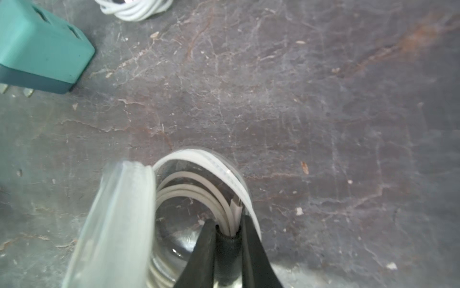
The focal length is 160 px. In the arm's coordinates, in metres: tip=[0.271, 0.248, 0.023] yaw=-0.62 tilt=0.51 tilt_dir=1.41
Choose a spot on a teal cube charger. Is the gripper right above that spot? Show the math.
Teal cube charger: at (47, 51)
Spot straight below the gripper: (227, 231)
Error right in the image ≈ -0.116 m
Error up in the image ≈ 0.102 m
Image right, in the arm's axes = (cos(yaw), sin(yaw)) = (cos(-0.62), sin(-0.62)) = (0.814, -0.581)
Image up, in the arm's axes = (-sin(yaw), cos(yaw)) = (0.581, 0.814)
Move = error right × image right + error up × image up = -0.116 × (0.814, -0.581) + 0.102 × (0.581, 0.814) = (-0.035, 0.150) m
New position = tip + move = (0.271, 0.248) + (-0.035, 0.150) = (0.236, 0.398) m
Distance to move = √((-0.035)² + 0.150²) = 0.154 m
Lined up (within 0.02 m)? 0.154 ≥ 0.02, so no
